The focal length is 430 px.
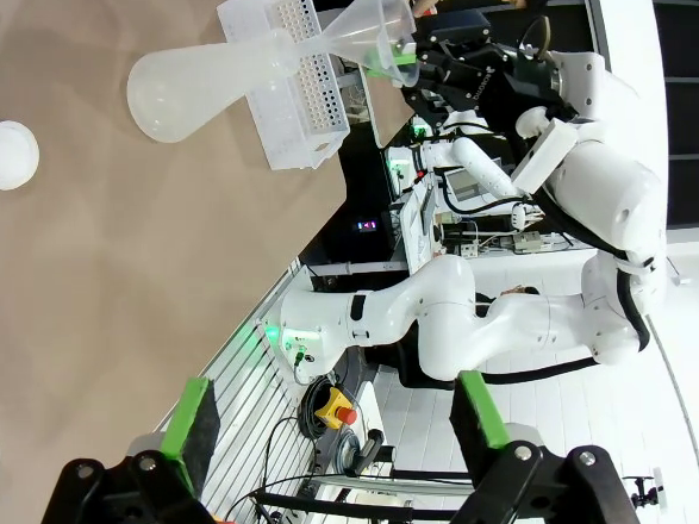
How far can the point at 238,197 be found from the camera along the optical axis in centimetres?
56.1

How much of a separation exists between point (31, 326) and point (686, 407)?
10.670 ft

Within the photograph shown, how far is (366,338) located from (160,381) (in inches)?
19.66

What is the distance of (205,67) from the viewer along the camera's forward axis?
0.352 metres

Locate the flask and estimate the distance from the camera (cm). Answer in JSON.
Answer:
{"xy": [194, 80], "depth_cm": 35.9}

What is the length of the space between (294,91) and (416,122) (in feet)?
6.254

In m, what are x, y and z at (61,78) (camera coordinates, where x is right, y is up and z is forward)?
(-0.252, 0.164, 0.295)

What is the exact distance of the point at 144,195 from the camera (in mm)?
398

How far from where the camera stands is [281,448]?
84.9cm

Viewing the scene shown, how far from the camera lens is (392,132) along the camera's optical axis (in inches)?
76.36

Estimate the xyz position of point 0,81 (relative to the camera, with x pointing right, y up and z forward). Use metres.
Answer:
(-0.273, 0.143, 0.236)

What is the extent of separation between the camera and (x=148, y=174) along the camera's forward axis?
1.326 ft

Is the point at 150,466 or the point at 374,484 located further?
the point at 374,484

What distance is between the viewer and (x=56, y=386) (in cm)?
28.0

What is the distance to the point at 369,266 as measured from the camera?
6.979 feet

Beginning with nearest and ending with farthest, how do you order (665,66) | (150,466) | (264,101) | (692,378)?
1. (150,466)
2. (264,101)
3. (692,378)
4. (665,66)

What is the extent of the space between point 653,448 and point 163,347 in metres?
2.889

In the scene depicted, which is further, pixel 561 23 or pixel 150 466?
pixel 561 23
